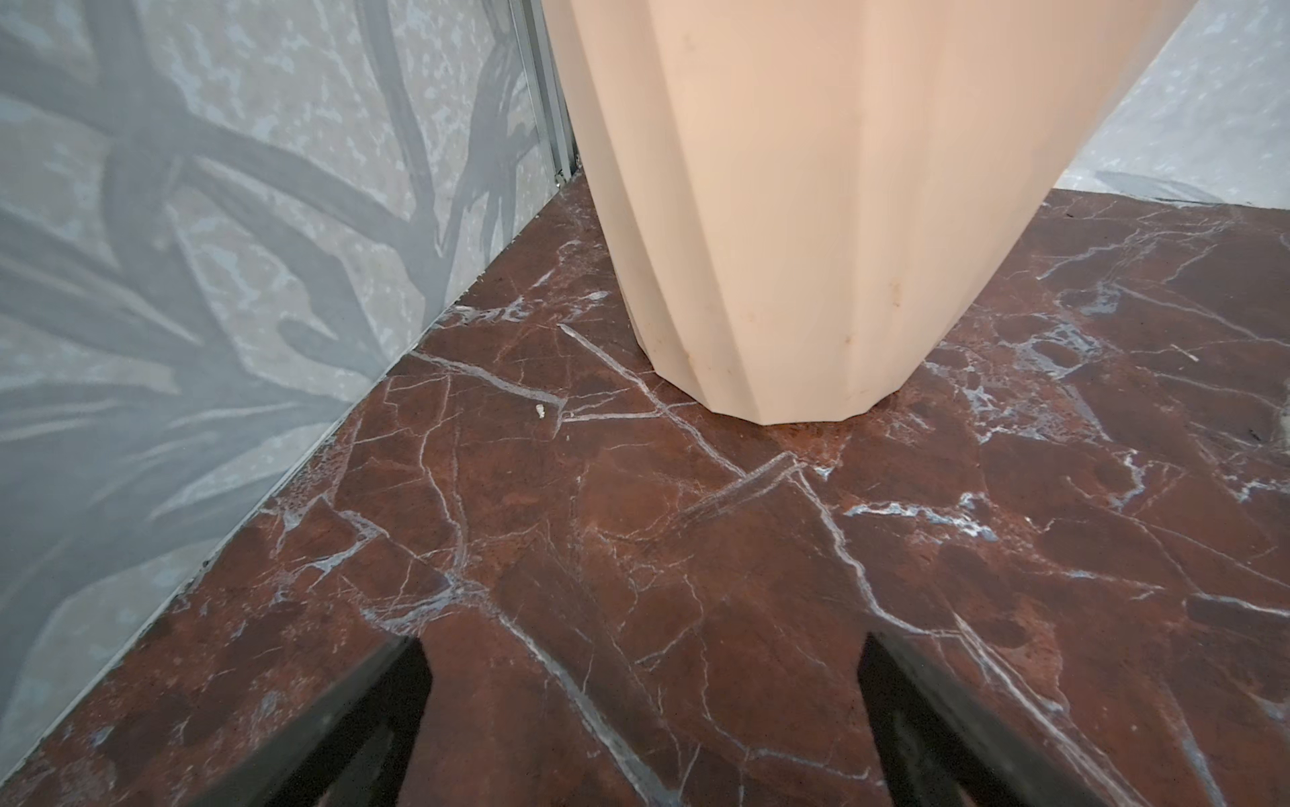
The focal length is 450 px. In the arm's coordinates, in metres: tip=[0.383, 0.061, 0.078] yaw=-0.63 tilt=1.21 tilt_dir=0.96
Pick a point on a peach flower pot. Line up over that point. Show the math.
Peach flower pot: pixel (803, 209)
Going straight down, the gripper lands at: (657, 722)
Error right in the picture: about 0.046 m
Error up in the picture: about 0.088 m
Picture right, in the arm's axes = (cos(yaw), sin(yaw)) = (cos(-0.63), sin(-0.63)) = (0.808, -0.589)
Picture up, in the arm's axes = (-sin(yaw), cos(yaw)) = (0.589, 0.808)
Move = error right * picture right + error up * picture up = 0.046 * (0.808, -0.589) + 0.088 * (0.589, 0.808) = (0.089, 0.044) m
Target = tip + move = (0.383, 0.061) + (0.089, 0.044) = (0.472, 0.105) m
Distance to move = sqrt(0.089^2 + 0.044^2) = 0.099 m
Lined up before the move (within 0.02 m)? 0.099 >= 0.02, so no
